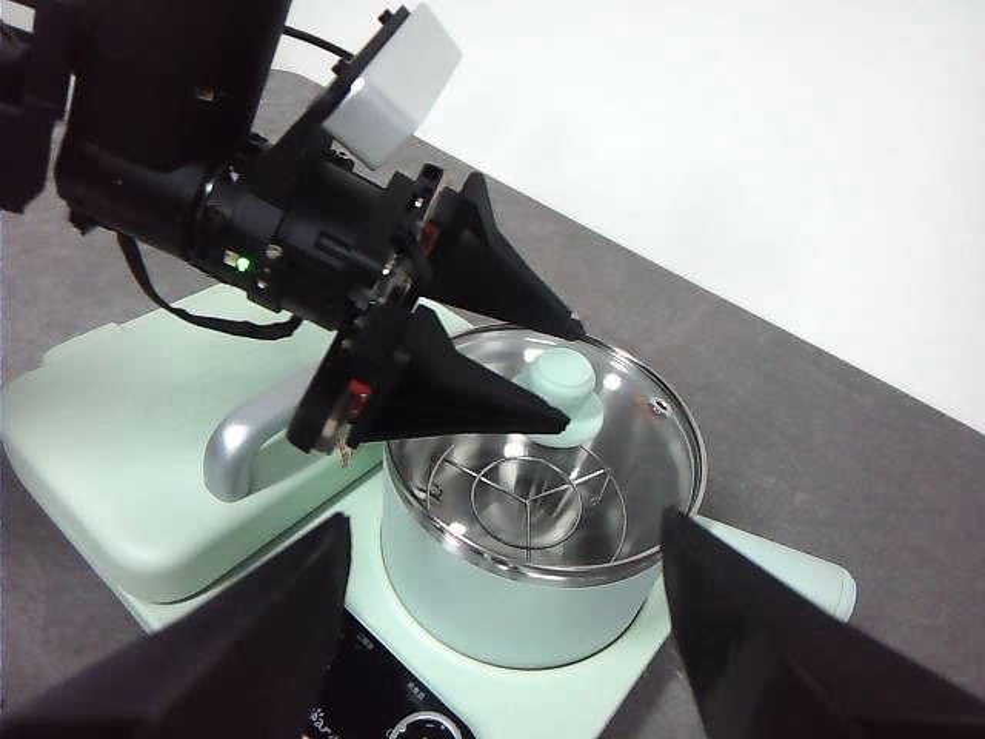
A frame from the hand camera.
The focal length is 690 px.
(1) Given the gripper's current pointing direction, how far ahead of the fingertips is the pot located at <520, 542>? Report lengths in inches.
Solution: Approx. 7.9 inches.
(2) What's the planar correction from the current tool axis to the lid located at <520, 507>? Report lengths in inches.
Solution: 0.3 inches right; 5.4 inches down.
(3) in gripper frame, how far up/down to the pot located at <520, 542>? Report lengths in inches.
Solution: 5.7 inches down.
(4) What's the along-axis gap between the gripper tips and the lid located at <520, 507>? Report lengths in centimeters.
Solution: Approx. 22.4 centimeters.
